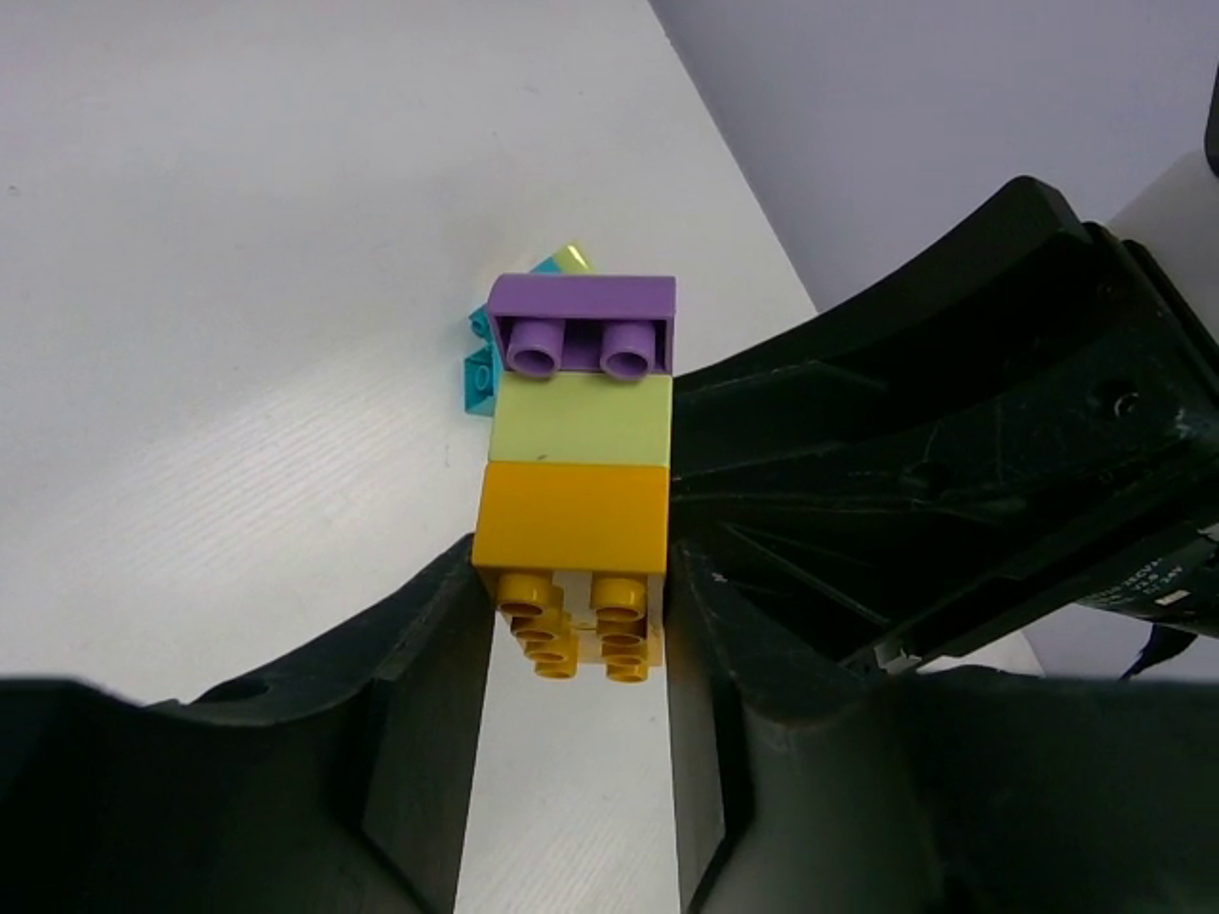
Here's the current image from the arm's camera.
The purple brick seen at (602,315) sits 12 centimeters from the camera.
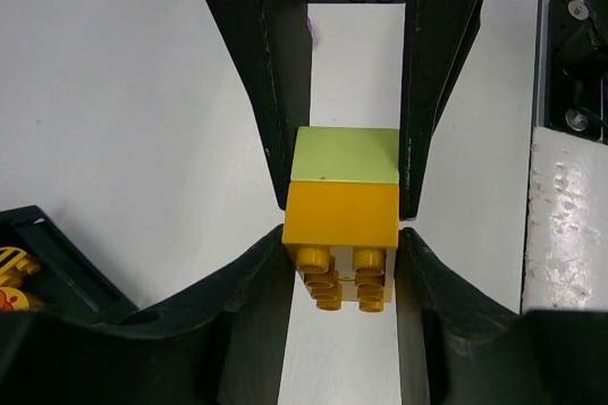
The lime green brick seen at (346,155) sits 13 centimeters from the camera.
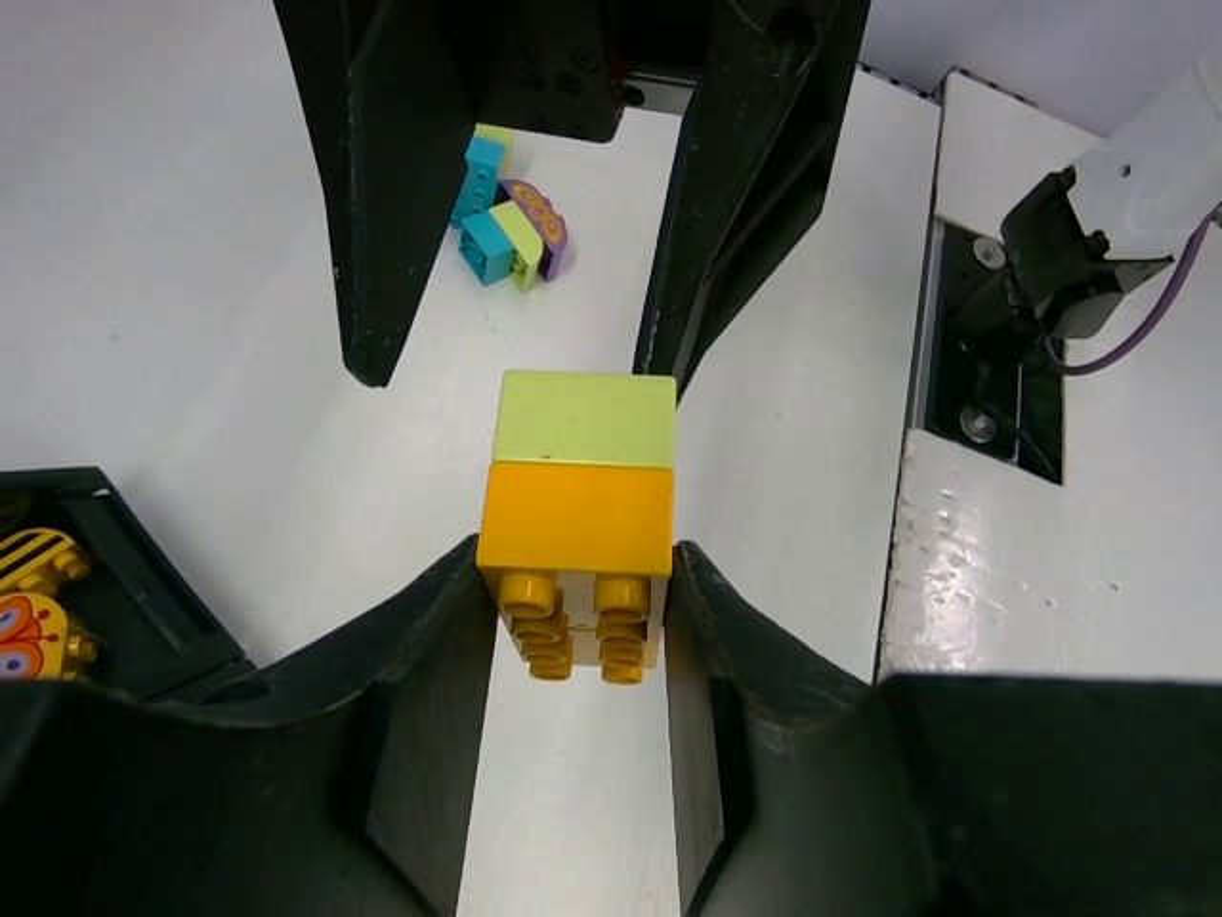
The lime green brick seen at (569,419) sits 13 centimeters from the camera.
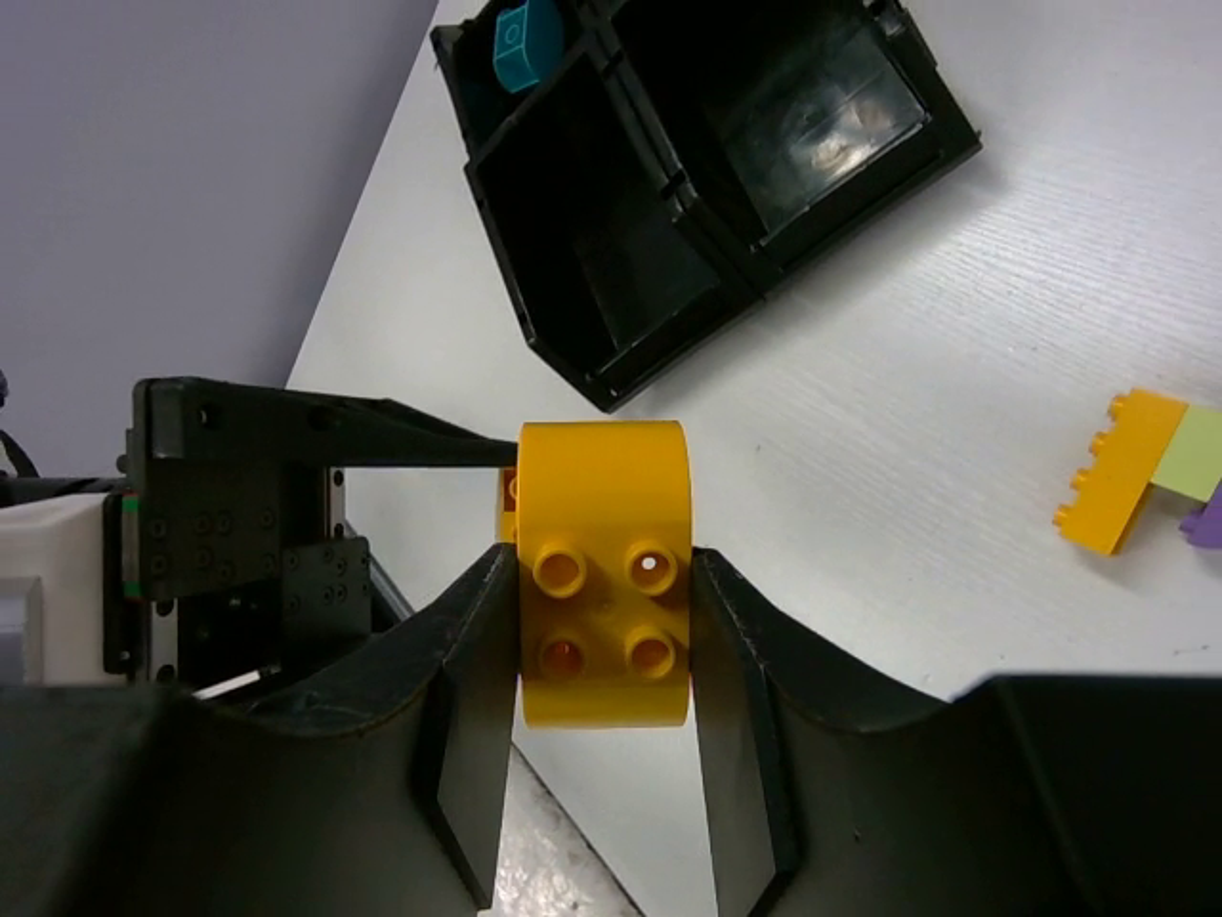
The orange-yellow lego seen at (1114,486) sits 28 centimeters from the camera.
